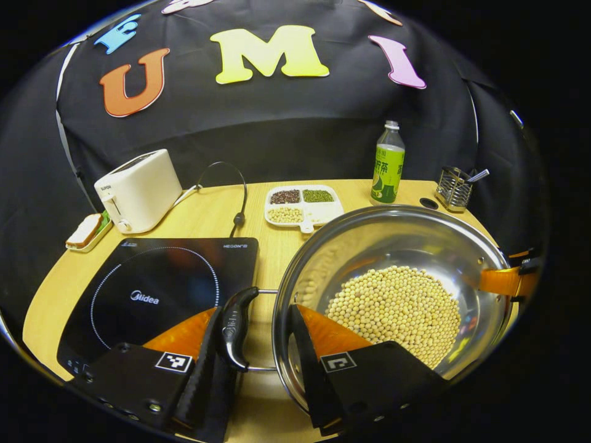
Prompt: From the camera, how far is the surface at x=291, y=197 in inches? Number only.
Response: 16.6

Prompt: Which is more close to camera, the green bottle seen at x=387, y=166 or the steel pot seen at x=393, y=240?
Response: steel pot

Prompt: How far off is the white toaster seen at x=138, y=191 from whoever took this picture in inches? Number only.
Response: 11.5

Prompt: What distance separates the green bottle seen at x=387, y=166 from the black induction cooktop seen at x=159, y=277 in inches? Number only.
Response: 16.4

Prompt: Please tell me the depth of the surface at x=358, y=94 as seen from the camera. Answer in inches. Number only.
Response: 18.2

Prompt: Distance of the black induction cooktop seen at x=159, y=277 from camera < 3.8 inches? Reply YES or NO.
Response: NO

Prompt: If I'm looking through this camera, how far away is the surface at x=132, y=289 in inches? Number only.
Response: 6.6

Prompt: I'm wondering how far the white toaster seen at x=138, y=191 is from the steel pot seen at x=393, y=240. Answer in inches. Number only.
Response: 17.3

